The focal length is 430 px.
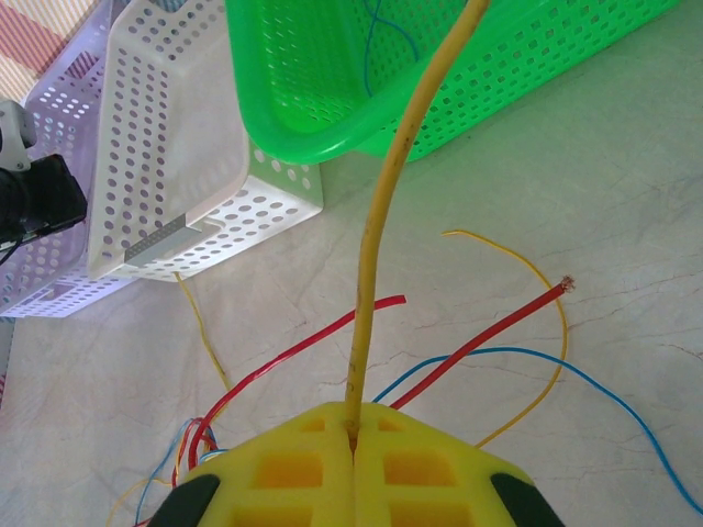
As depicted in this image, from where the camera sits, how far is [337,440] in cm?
7.4

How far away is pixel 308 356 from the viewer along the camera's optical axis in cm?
30.5

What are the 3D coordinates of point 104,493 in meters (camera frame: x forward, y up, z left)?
(0.426, -0.228, 0.241)

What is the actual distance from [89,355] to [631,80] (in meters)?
0.573

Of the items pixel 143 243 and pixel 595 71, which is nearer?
pixel 595 71

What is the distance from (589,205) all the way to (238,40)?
8.72 inches

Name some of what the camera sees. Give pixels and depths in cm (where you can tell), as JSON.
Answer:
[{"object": "yellow cable", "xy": [379, 220]}, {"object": "green basket", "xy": [320, 66], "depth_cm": 30.1}]

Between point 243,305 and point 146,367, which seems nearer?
point 243,305

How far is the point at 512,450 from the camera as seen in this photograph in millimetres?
212

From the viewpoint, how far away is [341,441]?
0.073m

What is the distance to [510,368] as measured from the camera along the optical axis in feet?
0.727

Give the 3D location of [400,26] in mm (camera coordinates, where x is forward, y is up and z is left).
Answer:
(310, 172, -39)

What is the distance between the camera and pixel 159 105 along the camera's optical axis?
47.6 cm

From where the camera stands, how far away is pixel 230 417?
0.340 meters

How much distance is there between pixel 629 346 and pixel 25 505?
67.1 cm

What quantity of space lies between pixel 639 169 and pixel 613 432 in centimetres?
12.3

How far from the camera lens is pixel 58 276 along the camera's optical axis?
1.346 ft

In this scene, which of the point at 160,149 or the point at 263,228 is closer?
the point at 263,228
